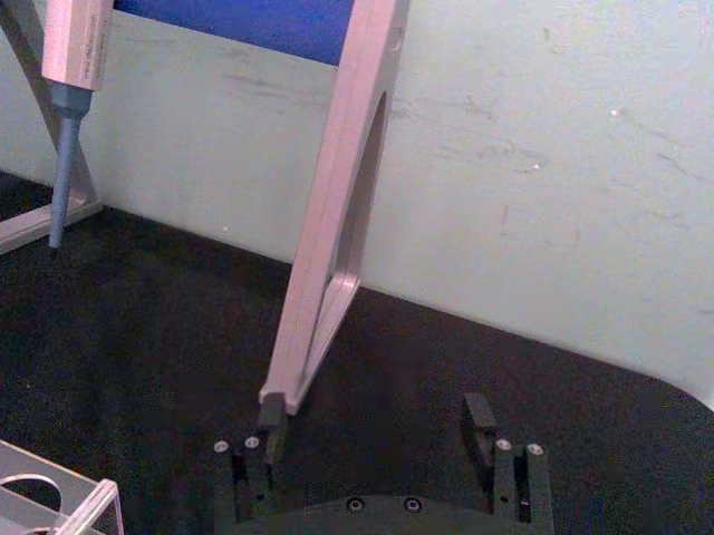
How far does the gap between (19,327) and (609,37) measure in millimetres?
462

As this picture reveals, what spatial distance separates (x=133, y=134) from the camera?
426mm

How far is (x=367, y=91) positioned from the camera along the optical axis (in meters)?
0.226

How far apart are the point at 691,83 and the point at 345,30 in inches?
10.02

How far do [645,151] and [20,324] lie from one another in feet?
1.568

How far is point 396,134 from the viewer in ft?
1.202

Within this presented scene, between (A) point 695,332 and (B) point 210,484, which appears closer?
(B) point 210,484

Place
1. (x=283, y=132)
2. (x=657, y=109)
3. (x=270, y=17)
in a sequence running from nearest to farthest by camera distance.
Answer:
1. (x=270, y=17)
2. (x=657, y=109)
3. (x=283, y=132)

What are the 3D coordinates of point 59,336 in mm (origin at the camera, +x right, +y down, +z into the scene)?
(-208, 48, 308)

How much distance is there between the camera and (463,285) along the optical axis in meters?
0.419

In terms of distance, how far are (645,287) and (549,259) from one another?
0.281 feet

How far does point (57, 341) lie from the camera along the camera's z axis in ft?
0.997

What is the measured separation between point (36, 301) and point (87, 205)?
141mm

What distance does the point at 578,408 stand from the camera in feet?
1.157

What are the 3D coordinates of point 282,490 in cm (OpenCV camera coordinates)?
(-4.1, 12.8, 24.9)

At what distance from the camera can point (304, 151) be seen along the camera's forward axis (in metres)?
0.393

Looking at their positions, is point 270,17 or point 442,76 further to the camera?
point 442,76

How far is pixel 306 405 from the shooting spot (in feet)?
0.987

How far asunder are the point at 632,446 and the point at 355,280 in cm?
25.2

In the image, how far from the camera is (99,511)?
0.137 m

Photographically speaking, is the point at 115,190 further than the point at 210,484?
Yes

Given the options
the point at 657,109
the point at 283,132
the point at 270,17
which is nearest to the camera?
the point at 270,17

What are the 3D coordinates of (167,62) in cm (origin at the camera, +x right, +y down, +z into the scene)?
(-16.5, -18.1, 38.5)
